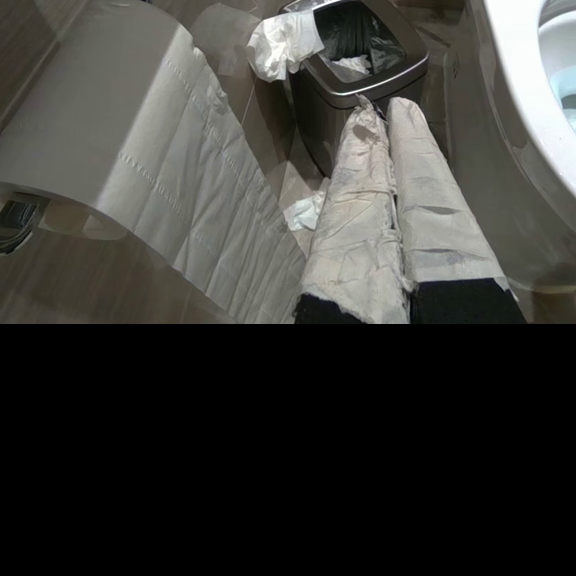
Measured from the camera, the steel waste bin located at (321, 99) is 63.3 centimeters away.
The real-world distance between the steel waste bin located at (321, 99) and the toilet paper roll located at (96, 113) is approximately 46.2 centimeters.
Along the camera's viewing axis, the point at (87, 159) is 18.6 centimeters out.
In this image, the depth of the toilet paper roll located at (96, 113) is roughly 19.5 centimeters.
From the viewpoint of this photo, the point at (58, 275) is 31.1 centimeters away.
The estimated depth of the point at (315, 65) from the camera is 62.9 centimeters.
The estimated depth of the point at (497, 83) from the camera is 45.3 centimeters.
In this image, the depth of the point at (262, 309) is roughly 43.6 centimeters.
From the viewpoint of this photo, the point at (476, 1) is 50.7 centimeters away.
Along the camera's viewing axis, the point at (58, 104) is 19.3 centimeters out.
